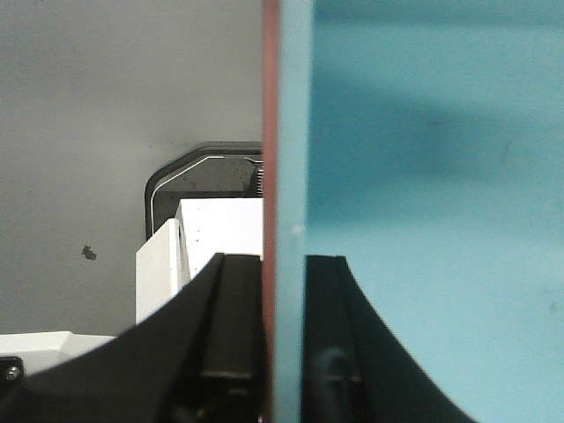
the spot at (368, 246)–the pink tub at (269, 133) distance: 11.3 centimetres
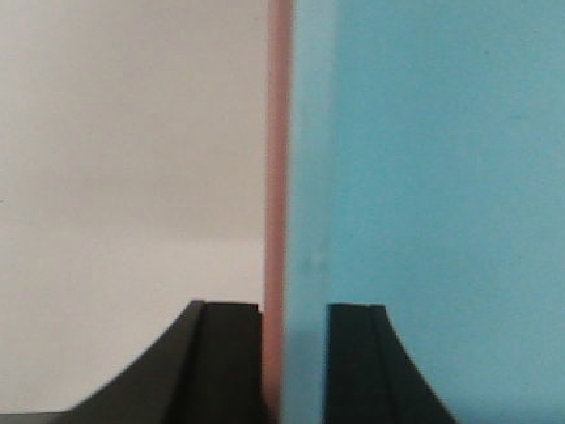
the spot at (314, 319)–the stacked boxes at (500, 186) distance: 11.1 centimetres
